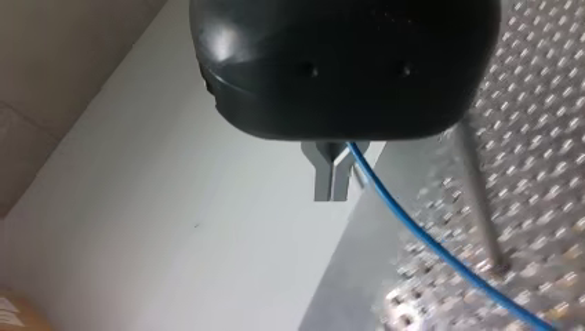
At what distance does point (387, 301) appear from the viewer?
11.78 inches

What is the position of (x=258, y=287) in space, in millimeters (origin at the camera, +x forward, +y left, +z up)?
(1127, 104, -293)

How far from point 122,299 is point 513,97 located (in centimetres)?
132.0

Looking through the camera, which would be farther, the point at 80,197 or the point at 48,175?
the point at 48,175

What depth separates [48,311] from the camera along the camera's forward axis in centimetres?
147.2

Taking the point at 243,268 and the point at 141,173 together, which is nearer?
the point at 243,268

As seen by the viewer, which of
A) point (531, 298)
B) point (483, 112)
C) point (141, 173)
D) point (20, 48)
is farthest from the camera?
point (20, 48)

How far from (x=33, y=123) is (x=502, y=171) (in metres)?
2.232

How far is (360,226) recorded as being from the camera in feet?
1.114

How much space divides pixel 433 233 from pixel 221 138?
4.264 ft

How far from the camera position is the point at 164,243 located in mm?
1385

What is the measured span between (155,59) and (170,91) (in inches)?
13.40

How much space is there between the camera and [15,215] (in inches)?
75.42

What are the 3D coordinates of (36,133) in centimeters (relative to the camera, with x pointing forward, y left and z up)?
(203.6, 126.2, 22.0)

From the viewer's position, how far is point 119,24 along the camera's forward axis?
2236 millimetres

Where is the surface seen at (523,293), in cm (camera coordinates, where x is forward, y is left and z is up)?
(26.1, -14.0, -7.1)

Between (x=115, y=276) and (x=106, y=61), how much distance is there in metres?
1.310

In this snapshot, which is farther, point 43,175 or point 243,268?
point 43,175

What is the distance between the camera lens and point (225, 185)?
1395 mm

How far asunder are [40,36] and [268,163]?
1.396 m

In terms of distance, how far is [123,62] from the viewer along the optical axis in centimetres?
226.8

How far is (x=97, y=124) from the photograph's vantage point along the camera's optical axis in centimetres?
202.8

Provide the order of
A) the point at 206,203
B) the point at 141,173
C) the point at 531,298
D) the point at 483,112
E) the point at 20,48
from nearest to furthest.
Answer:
the point at 531,298, the point at 483,112, the point at 206,203, the point at 141,173, the point at 20,48
